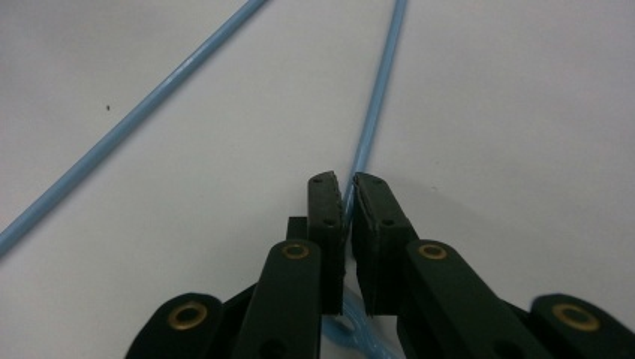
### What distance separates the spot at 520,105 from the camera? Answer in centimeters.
11.8 centimeters

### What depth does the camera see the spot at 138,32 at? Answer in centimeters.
14.8 centimeters

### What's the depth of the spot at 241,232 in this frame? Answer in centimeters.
11.3 centimeters

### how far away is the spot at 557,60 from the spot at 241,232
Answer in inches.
5.3 inches

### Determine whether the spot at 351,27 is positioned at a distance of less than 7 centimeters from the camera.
Nope

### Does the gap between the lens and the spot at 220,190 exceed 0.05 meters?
Yep

